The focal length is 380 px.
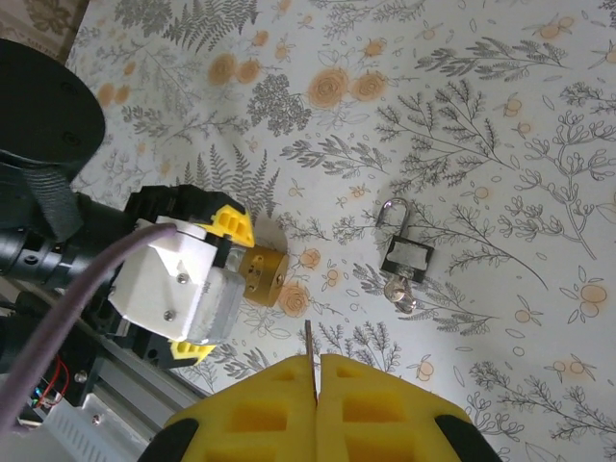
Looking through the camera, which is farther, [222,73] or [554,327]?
[222,73]

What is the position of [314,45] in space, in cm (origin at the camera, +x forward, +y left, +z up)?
(37.3, -0.3, 18.5)

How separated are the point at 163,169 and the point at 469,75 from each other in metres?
0.336

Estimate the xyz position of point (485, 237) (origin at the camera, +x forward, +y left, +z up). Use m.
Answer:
(0.266, -0.124, -0.005)

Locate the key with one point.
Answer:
(309, 342)

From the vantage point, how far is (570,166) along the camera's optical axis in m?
0.251

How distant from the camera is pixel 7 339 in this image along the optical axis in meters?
0.405

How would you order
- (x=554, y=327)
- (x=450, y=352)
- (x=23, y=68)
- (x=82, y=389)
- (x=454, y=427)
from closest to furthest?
(x=454, y=427) < (x=23, y=68) < (x=554, y=327) < (x=450, y=352) < (x=82, y=389)

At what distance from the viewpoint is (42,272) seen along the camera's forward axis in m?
0.205

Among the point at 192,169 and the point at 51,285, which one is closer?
the point at 51,285

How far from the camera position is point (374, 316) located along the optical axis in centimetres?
29.0

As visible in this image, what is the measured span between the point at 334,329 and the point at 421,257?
0.299 ft

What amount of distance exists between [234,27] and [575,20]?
13.21 inches

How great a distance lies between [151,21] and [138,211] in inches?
15.51

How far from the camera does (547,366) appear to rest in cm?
23.4

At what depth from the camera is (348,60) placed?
1.150ft

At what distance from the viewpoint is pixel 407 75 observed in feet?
1.049

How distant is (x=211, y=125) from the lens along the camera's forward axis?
16.41 inches
